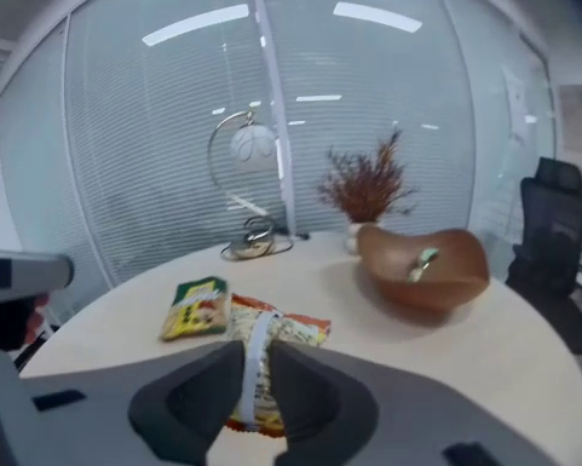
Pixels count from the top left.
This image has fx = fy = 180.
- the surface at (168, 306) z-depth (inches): 11.9
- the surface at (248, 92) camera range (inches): 24.1
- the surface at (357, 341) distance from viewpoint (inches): 8.7
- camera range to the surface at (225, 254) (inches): 20.8
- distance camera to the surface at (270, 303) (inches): 12.2
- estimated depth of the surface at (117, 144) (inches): 22.3
